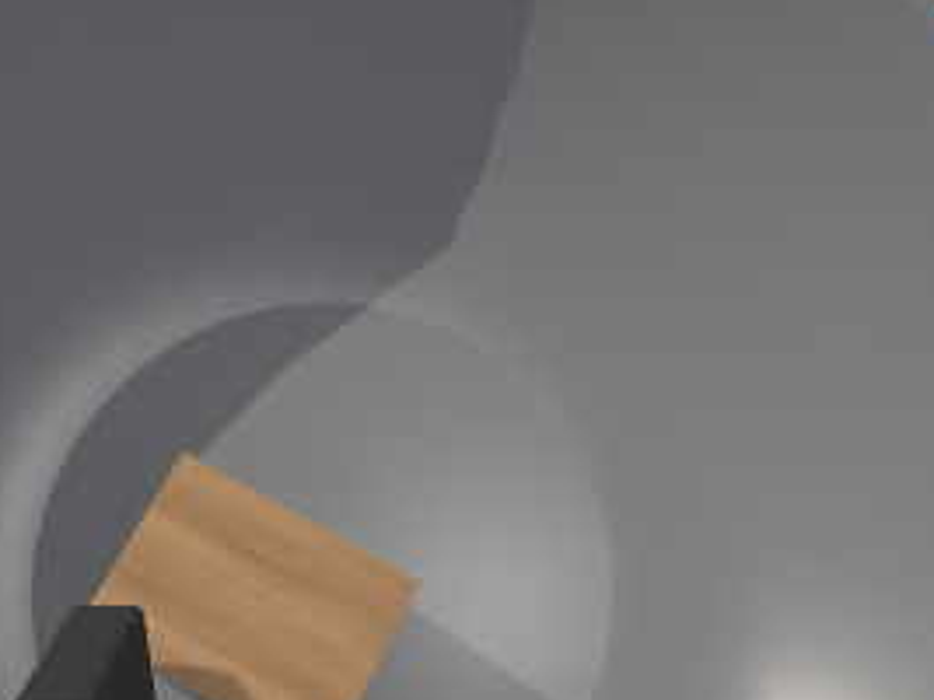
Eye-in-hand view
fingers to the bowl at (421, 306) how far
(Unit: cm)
6.3 cm.
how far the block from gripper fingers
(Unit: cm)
3.5 cm.
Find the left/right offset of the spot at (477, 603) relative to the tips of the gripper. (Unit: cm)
Left: 0.9 cm.
